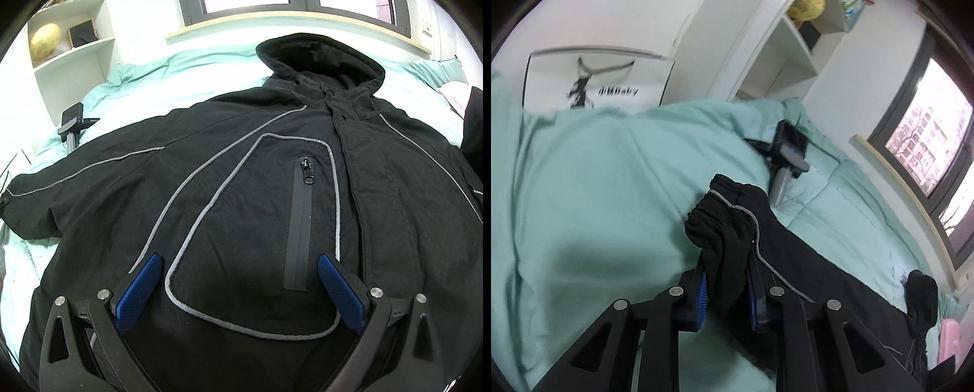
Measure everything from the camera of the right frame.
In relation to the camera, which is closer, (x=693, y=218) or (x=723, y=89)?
(x=693, y=218)

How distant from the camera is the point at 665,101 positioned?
45.4 centimetres

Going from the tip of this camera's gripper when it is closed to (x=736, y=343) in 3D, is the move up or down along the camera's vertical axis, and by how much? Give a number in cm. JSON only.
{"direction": "down", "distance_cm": 7.7}

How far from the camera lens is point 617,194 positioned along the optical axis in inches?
5.84

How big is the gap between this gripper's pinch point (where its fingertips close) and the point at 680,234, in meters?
0.051

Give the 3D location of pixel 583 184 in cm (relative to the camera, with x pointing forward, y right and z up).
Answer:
(13.2, -13.6, 1.9)

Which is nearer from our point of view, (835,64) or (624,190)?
(624,190)

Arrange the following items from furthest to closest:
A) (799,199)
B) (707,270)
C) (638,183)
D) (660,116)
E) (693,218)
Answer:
(799,199)
(660,116)
(638,183)
(693,218)
(707,270)

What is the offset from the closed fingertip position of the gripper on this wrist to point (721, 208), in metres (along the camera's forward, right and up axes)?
(0.006, -0.006, 0.032)

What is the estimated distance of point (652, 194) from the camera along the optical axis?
169mm

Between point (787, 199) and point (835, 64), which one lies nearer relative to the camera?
point (787, 199)

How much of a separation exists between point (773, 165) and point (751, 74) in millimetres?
592

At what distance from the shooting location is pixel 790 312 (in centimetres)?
6.2

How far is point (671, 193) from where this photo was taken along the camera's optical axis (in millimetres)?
180

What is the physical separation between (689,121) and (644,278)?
0.961 ft

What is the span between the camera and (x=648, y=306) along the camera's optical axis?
67 millimetres

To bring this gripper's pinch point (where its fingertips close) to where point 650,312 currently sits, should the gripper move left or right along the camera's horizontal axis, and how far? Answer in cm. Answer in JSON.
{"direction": "left", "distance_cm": 3.2}

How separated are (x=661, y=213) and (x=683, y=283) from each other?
0.090m

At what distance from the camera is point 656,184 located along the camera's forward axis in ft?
0.582

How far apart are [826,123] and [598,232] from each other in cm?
98.2

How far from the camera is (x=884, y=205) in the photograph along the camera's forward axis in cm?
65.7

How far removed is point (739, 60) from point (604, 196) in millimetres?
433

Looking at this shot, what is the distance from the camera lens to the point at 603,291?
9.7 cm

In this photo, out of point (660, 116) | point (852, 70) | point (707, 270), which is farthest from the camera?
point (852, 70)

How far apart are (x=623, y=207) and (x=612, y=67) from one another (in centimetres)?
32.1

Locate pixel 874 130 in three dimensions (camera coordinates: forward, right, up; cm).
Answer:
(69.4, 76.3, 39.6)

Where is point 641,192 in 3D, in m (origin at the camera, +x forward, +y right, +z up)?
(0.164, -0.084, 0.013)
